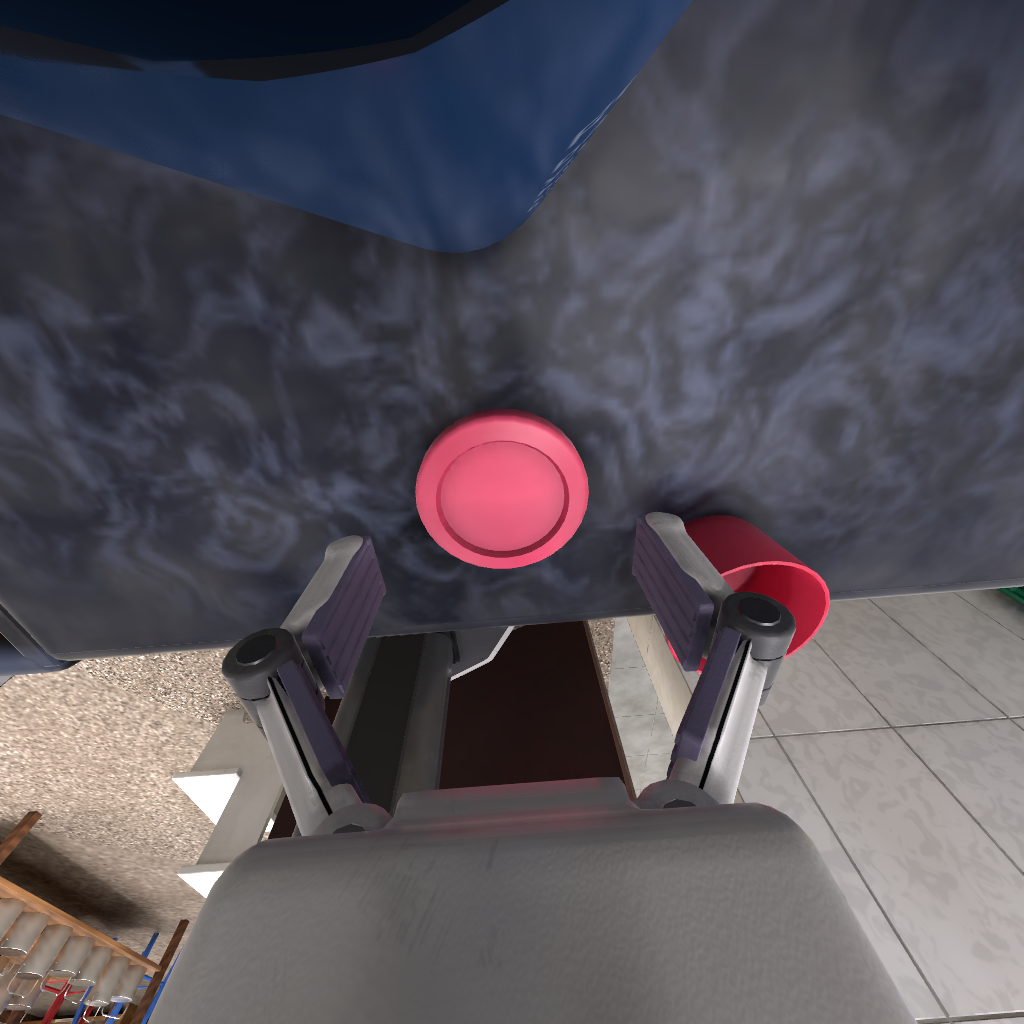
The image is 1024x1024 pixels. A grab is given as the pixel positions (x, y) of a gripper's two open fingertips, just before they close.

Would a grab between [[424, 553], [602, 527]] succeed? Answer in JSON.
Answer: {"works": false, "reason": "slips"}

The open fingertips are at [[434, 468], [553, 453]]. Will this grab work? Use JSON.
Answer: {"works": false, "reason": "too_narrow"}

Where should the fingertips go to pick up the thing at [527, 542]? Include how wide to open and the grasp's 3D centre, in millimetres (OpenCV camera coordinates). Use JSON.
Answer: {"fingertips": [[398, 494], [603, 487]], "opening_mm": 90, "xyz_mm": [-4, -9, 175]}

